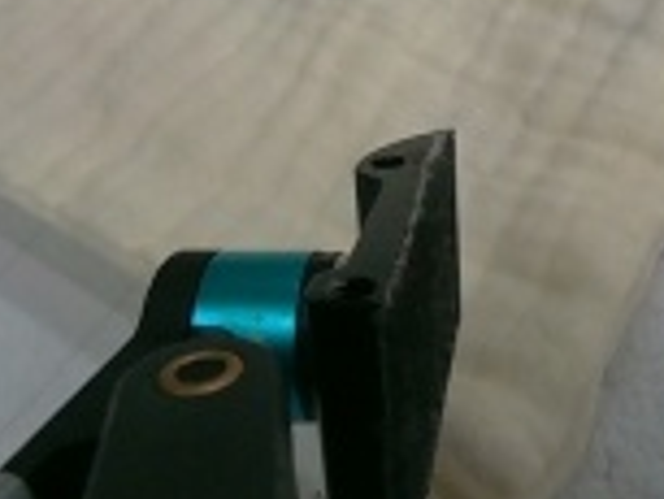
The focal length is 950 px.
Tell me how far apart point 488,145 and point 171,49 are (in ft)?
0.191

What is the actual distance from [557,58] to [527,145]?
1.6 centimetres

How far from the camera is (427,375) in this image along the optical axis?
8.5 centimetres

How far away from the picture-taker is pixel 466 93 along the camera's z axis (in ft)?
0.492

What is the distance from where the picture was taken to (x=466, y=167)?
14.3cm

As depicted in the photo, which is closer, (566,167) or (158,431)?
(158,431)

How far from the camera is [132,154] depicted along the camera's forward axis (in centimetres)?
15.7

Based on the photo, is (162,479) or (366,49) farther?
(366,49)

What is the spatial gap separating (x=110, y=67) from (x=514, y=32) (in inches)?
2.67

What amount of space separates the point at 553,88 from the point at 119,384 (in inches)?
3.68

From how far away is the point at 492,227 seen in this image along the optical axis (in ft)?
0.449

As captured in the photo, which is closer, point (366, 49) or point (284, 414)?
point (284, 414)

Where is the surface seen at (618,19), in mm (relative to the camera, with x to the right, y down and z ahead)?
(46, -37, 144)

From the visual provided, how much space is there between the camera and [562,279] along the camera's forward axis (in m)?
0.130

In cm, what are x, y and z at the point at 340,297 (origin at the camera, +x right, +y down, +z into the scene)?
(0.1, 0.4, 7.4)

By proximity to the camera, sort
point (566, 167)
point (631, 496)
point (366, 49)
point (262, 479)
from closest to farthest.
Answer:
point (262, 479)
point (631, 496)
point (566, 167)
point (366, 49)

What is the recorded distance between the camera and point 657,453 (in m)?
0.117

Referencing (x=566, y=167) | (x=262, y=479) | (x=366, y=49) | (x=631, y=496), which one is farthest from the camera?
(x=366, y=49)

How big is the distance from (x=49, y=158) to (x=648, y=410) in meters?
0.098

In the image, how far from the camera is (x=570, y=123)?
0.461ft

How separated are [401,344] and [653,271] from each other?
65 mm

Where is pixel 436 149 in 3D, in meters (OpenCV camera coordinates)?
(0.011, -0.011, 0.099)

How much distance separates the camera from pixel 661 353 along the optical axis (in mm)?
123
